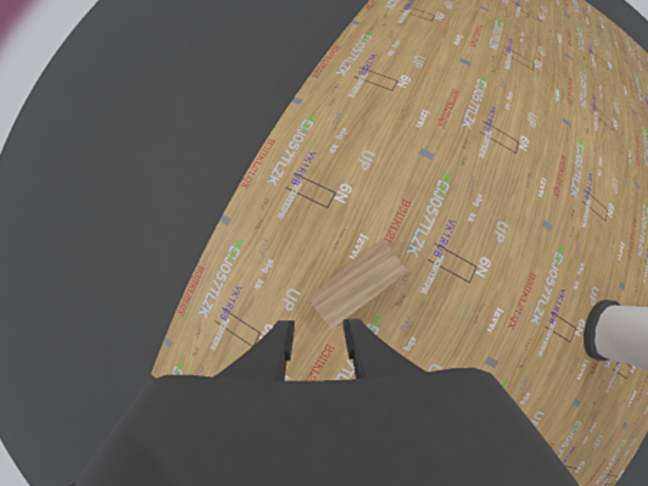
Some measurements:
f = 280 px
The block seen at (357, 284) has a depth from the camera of 292mm.
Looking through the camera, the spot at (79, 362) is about 1201mm away.
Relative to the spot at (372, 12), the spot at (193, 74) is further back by 958mm.
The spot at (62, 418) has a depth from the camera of 1178mm.
